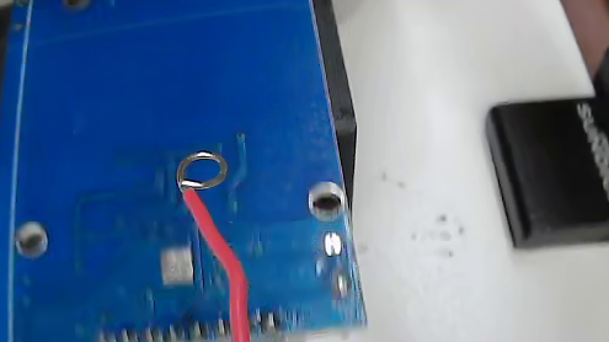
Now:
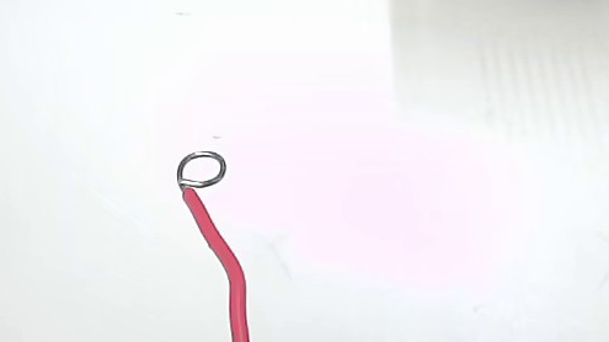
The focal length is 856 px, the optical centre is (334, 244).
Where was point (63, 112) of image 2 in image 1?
out of view
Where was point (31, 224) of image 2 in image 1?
out of view
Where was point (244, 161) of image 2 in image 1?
out of view
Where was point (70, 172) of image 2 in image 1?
out of view
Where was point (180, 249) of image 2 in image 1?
out of view
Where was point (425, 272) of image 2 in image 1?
out of view
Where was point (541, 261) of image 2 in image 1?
out of view
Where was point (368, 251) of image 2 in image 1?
out of view
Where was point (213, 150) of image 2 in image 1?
out of view
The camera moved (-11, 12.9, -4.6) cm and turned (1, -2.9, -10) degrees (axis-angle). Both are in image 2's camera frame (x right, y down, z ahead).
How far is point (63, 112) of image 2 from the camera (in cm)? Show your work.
Same point in image 1: out of view, so can't triangulate
Depth by eye ~ 28.4 cm
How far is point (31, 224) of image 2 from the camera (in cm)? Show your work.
Same point in image 1: out of view, so can't triangulate
Depth by eye ~ 26.4 cm
